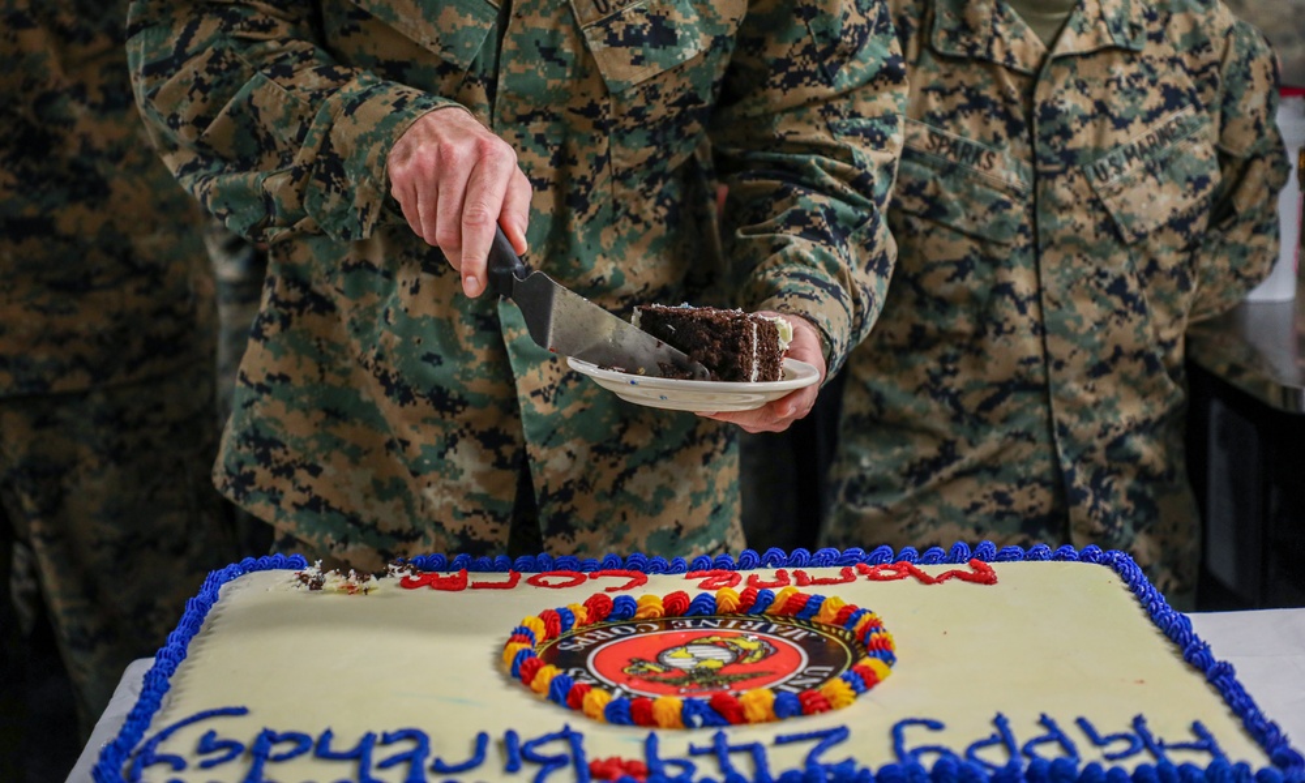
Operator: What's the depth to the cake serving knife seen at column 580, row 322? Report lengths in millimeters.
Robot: 1581
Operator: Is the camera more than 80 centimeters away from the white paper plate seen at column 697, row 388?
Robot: yes
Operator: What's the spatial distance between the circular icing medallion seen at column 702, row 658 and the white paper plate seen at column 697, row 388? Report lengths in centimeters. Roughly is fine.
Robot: 20
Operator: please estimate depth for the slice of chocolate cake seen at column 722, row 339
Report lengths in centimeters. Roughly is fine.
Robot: 160
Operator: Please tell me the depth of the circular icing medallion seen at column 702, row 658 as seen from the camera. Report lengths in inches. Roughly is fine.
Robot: 57
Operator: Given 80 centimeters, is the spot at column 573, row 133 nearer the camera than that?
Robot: no
